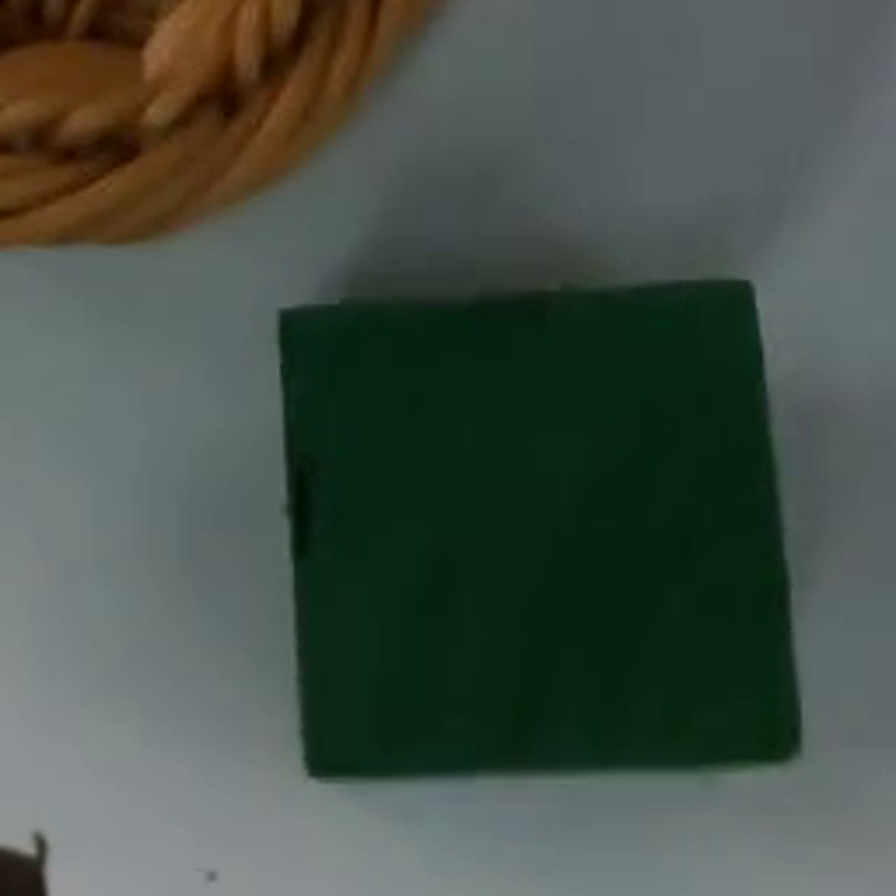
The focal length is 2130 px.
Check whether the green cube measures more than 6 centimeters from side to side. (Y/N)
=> N.
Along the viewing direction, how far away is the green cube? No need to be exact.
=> Roughly 21 centimeters.
